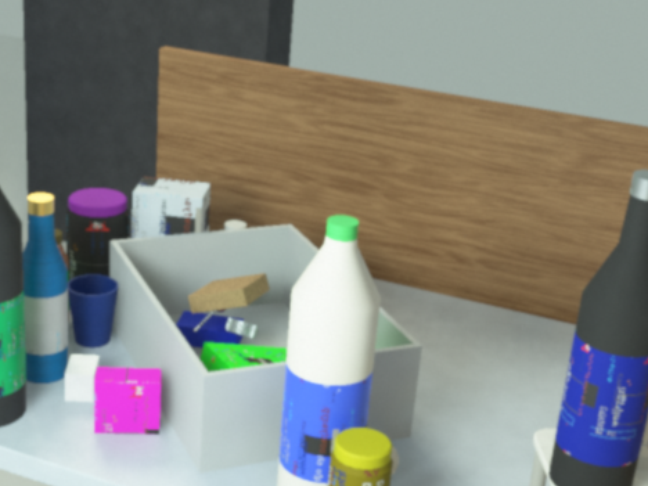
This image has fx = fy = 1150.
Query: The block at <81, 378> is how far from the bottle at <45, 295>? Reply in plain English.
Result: The bottle at <45, 295> and the block at <81, 378> are 0.11 m apart.
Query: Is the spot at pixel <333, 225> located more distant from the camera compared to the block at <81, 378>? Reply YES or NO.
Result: NO
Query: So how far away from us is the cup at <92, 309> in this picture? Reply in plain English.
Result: In camera coordinates, the cup at <92, 309> has a depth of 1.45 m.
